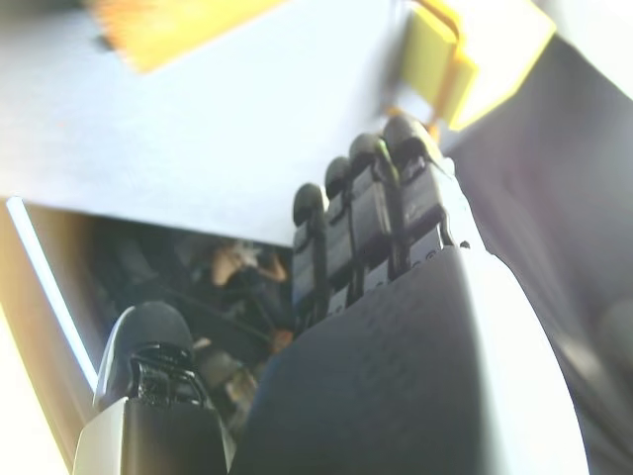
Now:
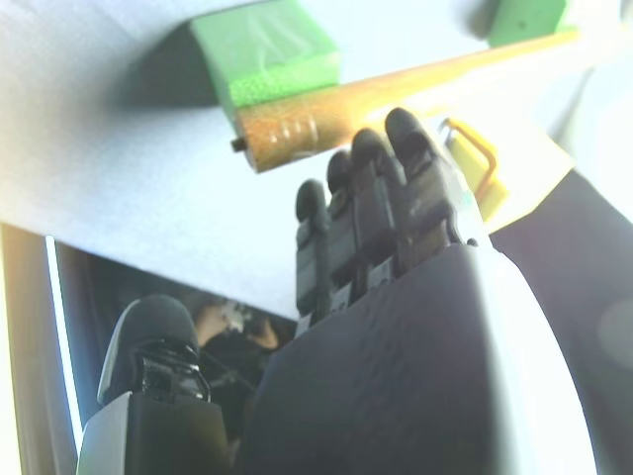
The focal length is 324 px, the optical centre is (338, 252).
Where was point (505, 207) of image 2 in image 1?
[477, 86]
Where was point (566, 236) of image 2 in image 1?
[556, 117]
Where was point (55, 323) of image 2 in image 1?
[42, 282]
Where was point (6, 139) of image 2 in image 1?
out of view
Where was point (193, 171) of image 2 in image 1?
[105, 93]
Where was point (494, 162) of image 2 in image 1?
[458, 33]
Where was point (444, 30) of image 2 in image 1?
out of view
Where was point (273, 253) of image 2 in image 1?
[236, 179]
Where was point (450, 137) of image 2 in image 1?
[408, 9]
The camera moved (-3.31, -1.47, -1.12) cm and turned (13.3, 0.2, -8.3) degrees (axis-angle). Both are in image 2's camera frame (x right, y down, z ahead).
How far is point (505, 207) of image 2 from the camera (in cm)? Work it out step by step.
Match in image 1: (477, 86)
Lens distortion: small
With the camera's turn undone = (477, 86) rotated by (-13.3, -0.2, 8.3) degrees = (481, 191)
Shift in x = 481 − 505 = -24 px
Pixels from centre = 481 − 338 = 143 px
Depth = (focal length × move right − pixels from centre × move ahead) ÷ shift = (324 × (-3.31) − 143 × (-1.12)) ÷ (-24) = (-1072.44 − (-160.16)) ÷ (-24) = -912.28 ÷ (-24) = 38.0 cm
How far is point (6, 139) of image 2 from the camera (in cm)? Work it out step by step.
Match in image 1: out of view, so can't triangulate
Depth ≈ 16.9 cm
